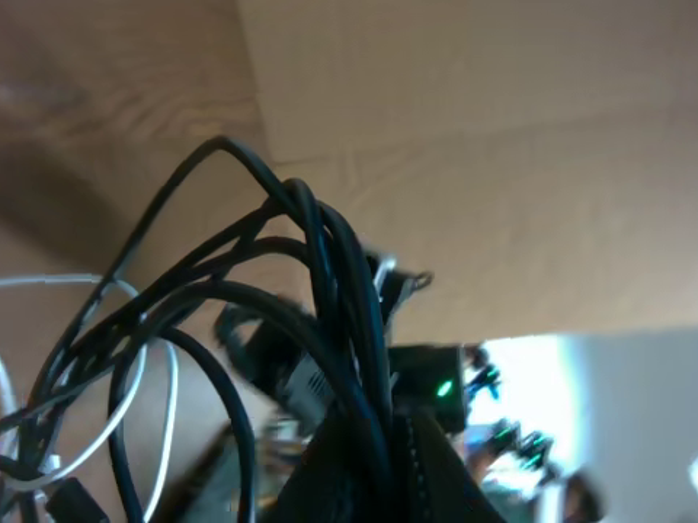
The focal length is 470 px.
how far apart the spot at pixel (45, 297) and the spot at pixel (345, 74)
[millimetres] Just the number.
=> 618
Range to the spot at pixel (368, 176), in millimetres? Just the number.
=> 885
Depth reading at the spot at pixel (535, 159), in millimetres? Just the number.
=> 808
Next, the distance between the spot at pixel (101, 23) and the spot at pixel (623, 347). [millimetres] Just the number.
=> 3755
